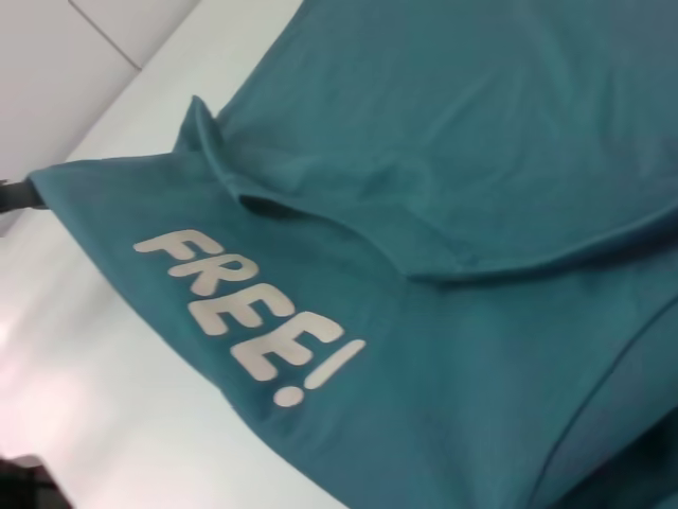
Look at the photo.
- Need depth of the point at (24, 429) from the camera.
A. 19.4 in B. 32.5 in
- A.
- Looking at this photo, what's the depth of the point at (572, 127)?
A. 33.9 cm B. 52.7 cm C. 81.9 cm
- A.
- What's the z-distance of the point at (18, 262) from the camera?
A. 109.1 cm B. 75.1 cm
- B.
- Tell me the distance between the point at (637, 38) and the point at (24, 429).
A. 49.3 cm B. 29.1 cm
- A.
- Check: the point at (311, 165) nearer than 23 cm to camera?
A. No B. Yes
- A.
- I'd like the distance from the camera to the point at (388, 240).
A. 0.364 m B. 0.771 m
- A.
